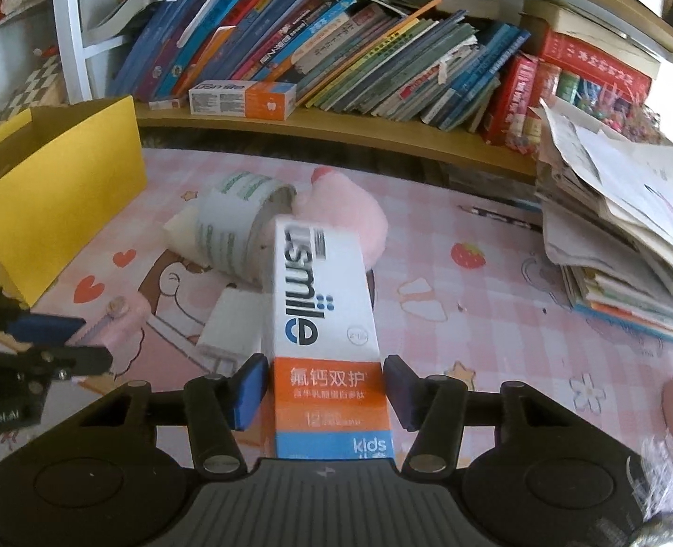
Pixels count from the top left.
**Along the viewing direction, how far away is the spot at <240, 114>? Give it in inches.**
It's about 17.0 inches away.

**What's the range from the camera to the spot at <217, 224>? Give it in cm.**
Depth: 23.1 centimetres.

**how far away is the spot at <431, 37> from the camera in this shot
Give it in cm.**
The camera is 36.8 centimetres from the spot at <431, 37>.

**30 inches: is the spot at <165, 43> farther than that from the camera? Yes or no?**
no

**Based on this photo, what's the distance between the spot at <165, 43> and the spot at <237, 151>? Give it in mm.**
I'd say 225 millimetres.

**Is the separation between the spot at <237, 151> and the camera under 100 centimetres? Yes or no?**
yes

